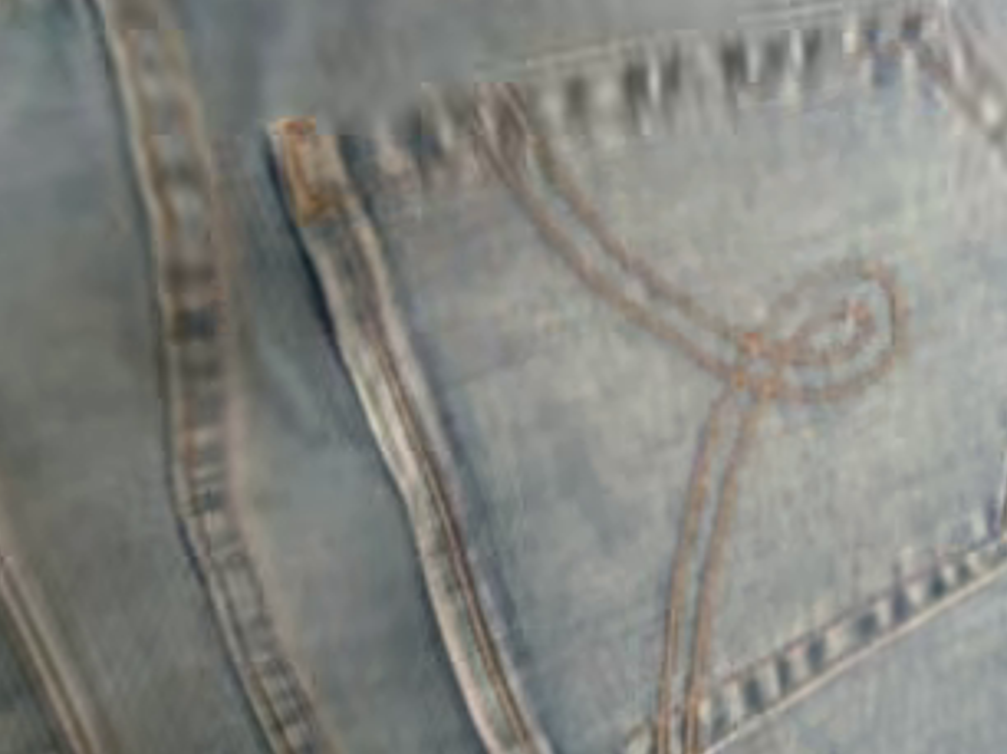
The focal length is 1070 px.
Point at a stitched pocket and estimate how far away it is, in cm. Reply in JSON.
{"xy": [709, 255], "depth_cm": 21.6}
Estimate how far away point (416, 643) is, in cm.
21.4
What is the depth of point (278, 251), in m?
0.201
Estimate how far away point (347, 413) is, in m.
0.206
